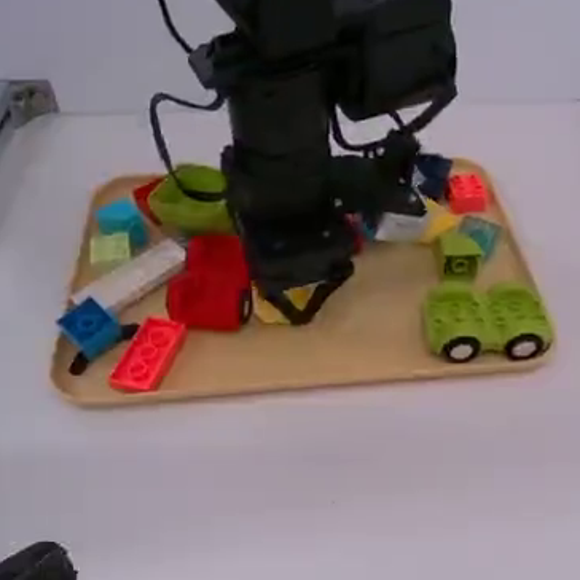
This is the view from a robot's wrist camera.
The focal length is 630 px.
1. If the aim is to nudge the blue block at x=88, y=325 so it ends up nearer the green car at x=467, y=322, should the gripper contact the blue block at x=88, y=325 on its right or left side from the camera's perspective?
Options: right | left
left
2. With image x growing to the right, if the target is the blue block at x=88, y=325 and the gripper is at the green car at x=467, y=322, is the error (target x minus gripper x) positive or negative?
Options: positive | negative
negative
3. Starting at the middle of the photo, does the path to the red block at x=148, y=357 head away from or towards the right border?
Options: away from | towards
away from
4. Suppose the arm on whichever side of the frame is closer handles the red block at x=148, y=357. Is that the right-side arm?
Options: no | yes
no
